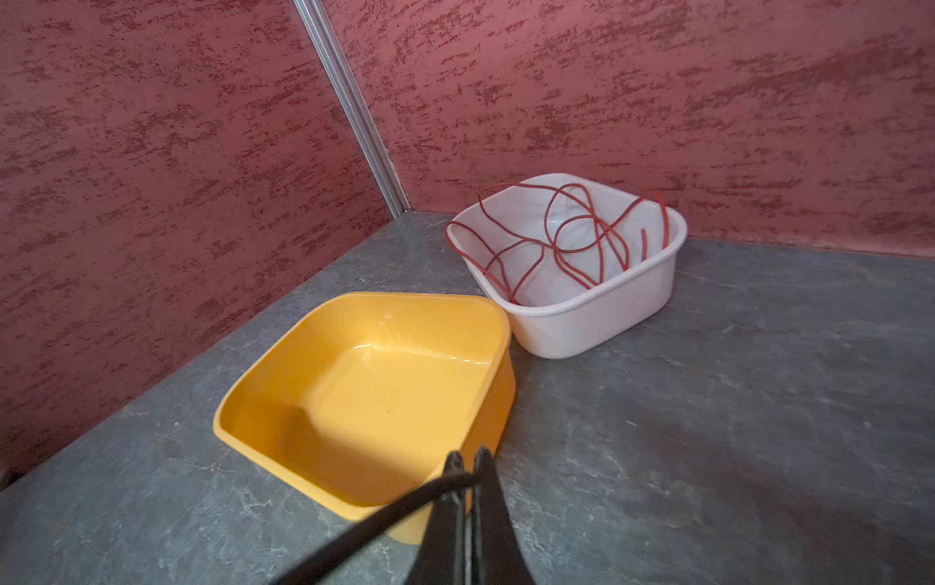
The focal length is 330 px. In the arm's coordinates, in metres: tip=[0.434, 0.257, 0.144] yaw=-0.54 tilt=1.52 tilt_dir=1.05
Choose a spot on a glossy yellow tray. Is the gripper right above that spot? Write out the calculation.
Glossy yellow tray: at (384, 384)
Where the gripper would land: below the picture
Gap right in the picture ≈ -0.119 m
Gap up in the picture ≈ 0.177 m
Picture right, in the arm's axes = (cos(yaw), sin(yaw)) = (cos(-0.54), sin(-0.54)) = (0.858, -0.514)
Picture up, in the arm's axes = (-sin(yaw), cos(yaw)) = (0.514, 0.858)
Move = gap right × picture right + gap up × picture up = -0.119 × (0.858, -0.514) + 0.177 × (0.514, 0.858) = (-0.011, 0.213) m
New position = tip + move = (0.434, 0.257) + (-0.011, 0.213) = (0.423, 0.470) m
Length of the move = √((-0.011)² + 0.213²) = 0.213 m
Lined up (within 0.02 m)? 0.213 ≥ 0.02, so no
